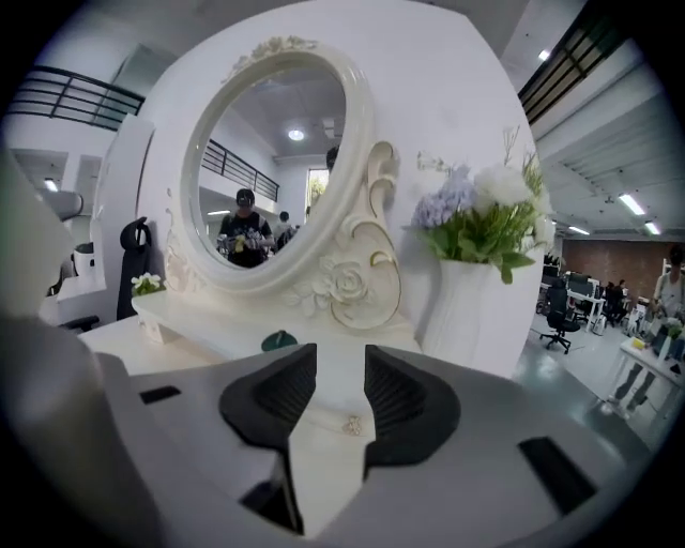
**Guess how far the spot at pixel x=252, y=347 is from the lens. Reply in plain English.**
Looks like 0.212 m.

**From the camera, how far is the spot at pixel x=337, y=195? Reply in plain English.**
That's 0.235 m.

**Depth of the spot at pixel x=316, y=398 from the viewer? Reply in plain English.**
The camera is 0.146 m from the spot at pixel x=316, y=398.

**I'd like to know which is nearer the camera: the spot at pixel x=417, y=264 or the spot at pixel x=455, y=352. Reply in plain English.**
I'd say the spot at pixel x=455, y=352.

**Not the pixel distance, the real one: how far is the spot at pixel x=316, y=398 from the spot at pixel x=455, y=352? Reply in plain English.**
I get 0.203 m.

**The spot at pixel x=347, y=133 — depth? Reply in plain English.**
That's 0.218 m.

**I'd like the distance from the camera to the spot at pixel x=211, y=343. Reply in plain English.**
Approximately 0.199 m.

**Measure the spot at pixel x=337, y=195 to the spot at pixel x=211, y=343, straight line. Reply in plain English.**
approx 0.305 m

